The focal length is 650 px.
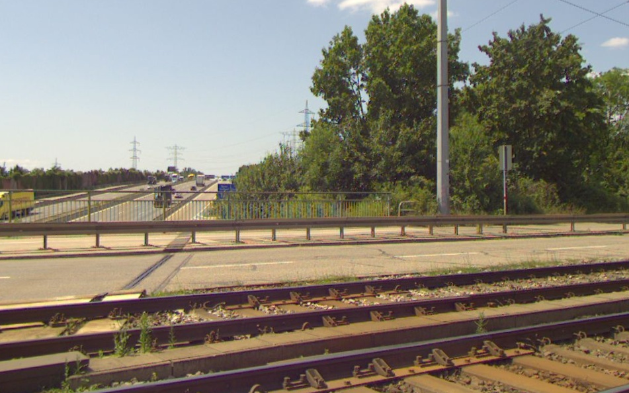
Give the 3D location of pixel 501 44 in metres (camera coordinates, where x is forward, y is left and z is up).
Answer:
(37.77, -10.28, 8.16)

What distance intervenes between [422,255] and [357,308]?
844 cm

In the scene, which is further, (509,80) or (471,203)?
(509,80)

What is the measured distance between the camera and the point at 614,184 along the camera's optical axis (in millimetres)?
42714

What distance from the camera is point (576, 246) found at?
20127mm

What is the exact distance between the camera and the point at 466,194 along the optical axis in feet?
104

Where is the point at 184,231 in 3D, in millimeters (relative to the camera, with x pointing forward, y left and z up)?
(17178, 3483, -900)

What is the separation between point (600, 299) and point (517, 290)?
72.7 inches

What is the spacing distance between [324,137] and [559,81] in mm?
16179

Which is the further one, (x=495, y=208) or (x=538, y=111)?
(x=538, y=111)

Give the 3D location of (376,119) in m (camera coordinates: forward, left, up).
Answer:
(30.22, -2.76, 3.39)

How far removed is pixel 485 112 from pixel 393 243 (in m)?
19.0

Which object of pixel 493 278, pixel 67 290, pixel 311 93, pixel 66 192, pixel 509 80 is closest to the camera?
pixel 67 290

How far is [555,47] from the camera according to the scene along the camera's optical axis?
3707cm

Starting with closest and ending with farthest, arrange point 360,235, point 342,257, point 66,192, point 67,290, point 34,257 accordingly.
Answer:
point 67,290
point 34,257
point 342,257
point 66,192
point 360,235

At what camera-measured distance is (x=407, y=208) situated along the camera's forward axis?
27.5 m

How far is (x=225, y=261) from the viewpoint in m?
14.3

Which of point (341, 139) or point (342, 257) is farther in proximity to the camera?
point (341, 139)

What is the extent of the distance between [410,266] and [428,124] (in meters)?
19.7

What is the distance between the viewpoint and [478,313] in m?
7.33

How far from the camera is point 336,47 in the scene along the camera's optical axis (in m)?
34.6

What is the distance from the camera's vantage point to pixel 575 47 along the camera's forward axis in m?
38.0

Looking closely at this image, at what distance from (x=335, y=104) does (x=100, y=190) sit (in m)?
17.5
